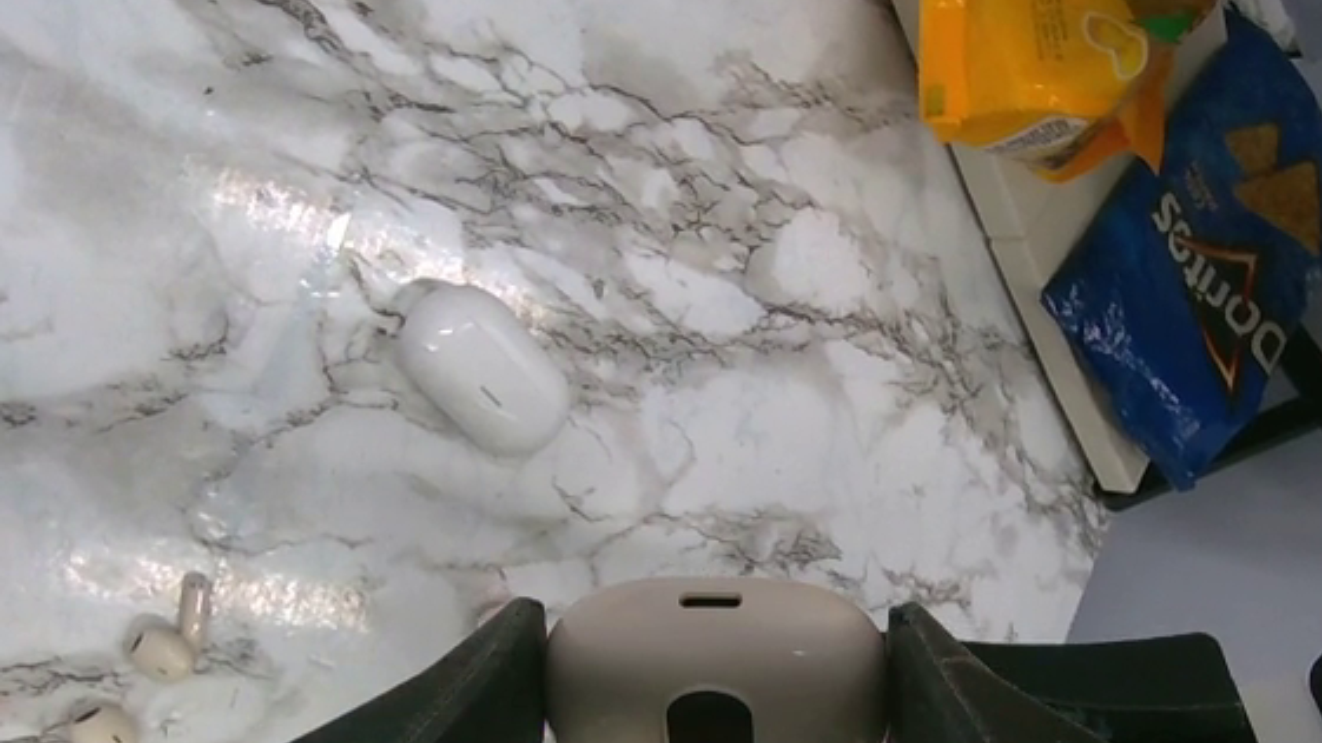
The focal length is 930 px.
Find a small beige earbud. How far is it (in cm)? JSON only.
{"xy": [159, 647], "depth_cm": 28.0}
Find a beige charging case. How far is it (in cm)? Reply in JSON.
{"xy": [689, 685], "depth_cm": 13.1}
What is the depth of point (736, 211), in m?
0.390
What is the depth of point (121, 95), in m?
0.242
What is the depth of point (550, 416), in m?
0.328
